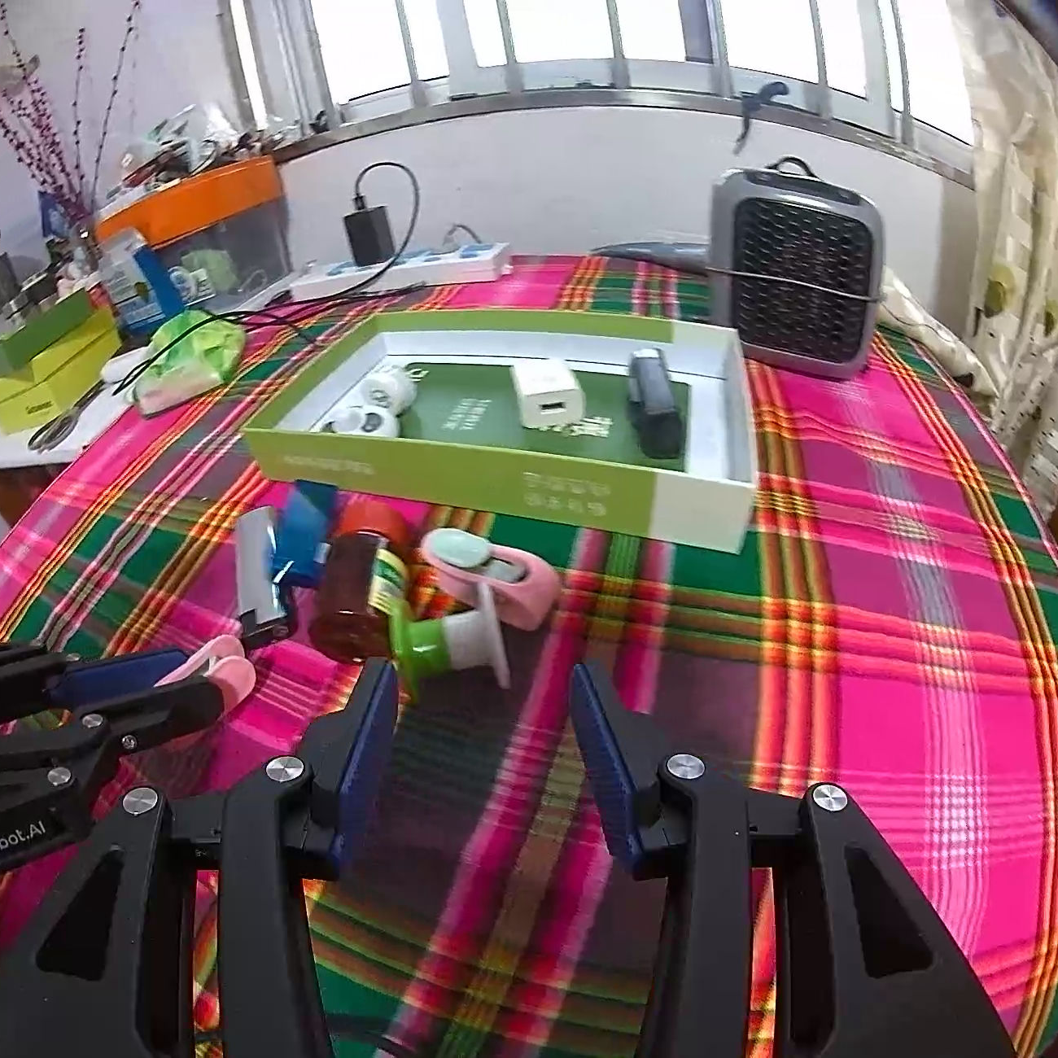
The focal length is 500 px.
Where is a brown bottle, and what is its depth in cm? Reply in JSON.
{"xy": [367, 567], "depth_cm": 16.3}
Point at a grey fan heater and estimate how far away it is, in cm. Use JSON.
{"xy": [797, 251], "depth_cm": 21.3}
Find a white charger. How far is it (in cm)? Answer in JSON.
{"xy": [548, 391], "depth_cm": 23.8}
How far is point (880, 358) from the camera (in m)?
0.286
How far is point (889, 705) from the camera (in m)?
0.123
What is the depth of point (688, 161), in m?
0.457
